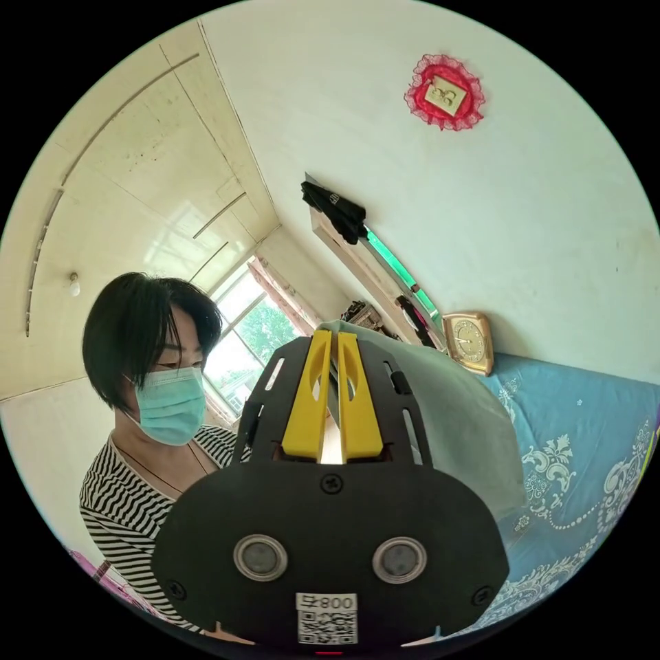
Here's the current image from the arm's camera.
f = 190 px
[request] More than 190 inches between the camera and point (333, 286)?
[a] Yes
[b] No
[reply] [b] No
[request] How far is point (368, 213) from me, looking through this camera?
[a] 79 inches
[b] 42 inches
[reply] [b] 42 inches
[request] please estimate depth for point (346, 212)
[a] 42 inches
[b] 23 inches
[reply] [a] 42 inches
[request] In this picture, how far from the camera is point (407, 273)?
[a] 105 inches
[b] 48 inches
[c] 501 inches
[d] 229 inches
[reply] [b] 48 inches
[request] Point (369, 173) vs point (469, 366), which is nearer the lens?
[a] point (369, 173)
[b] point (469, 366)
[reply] [a] point (369, 173)
